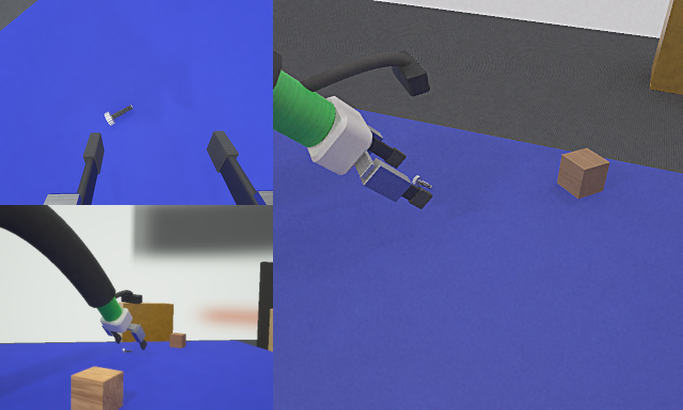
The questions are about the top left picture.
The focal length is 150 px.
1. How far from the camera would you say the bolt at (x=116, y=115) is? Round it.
~15 cm
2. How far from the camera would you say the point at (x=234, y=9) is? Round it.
~18 cm
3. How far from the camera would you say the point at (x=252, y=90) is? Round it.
~15 cm
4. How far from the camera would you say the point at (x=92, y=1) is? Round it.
~19 cm
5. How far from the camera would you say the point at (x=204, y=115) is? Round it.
~15 cm
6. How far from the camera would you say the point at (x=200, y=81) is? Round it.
~16 cm
